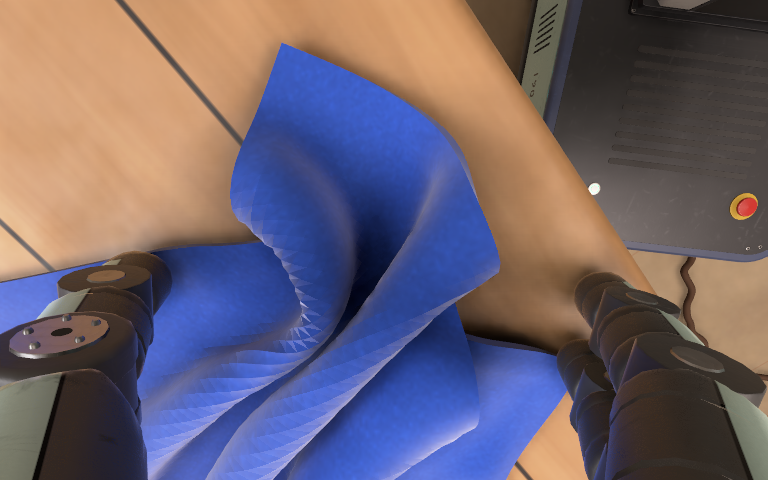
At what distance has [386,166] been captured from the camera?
0.143 meters

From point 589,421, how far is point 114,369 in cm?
12.9

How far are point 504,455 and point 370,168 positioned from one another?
146 millimetres

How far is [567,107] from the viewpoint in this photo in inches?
24.21

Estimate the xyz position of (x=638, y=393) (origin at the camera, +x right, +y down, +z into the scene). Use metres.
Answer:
(0.050, 0.030, 0.074)

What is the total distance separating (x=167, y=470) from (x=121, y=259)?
4.34 inches

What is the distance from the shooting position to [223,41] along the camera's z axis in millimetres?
136

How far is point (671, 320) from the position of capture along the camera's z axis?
10.5 centimetres

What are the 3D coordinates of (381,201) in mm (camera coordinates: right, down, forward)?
(-1, -15, 147)

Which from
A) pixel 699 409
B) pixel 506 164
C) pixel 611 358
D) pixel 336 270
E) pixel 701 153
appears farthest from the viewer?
pixel 701 153

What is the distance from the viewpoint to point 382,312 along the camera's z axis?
11.5cm

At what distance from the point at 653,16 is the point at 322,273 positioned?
72.5cm

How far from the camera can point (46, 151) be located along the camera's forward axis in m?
0.146

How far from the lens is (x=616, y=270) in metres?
0.158

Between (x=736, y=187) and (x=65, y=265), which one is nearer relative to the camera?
(x=65, y=265)

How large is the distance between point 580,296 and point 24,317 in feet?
0.759

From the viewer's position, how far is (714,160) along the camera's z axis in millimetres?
635

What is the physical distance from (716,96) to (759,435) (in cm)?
78.1

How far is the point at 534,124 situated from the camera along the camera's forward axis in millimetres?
144

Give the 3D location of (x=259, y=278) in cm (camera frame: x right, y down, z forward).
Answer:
(-5.2, 1.6, 15.5)

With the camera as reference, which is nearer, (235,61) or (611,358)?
(611,358)

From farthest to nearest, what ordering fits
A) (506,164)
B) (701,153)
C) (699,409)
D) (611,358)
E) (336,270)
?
(701,153), (506,164), (336,270), (611,358), (699,409)
